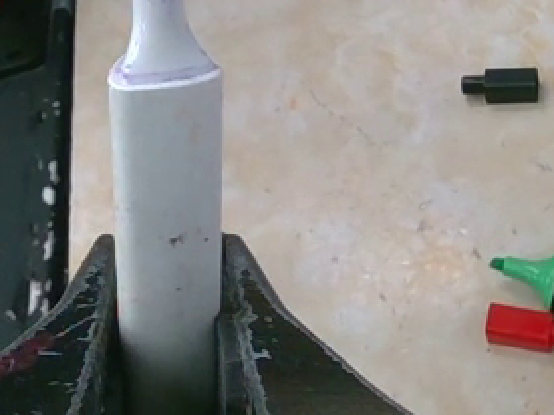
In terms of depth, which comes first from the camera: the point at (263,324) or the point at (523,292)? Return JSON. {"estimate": "point at (263,324)"}
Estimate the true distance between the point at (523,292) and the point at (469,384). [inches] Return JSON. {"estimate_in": 1.7}
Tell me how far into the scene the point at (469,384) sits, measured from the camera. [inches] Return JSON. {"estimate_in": 13.5}
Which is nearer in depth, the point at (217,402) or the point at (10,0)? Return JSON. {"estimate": "point at (217,402)"}
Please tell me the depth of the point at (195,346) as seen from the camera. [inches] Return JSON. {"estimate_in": 4.1}
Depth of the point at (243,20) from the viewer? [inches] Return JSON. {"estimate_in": 19.0}
